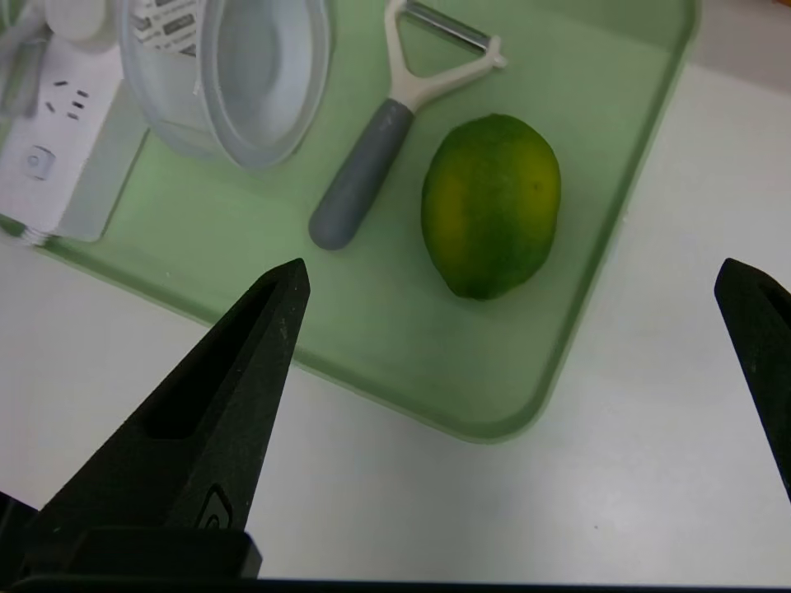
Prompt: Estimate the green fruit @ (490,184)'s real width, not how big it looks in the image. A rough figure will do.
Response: 6 centimeters or so.

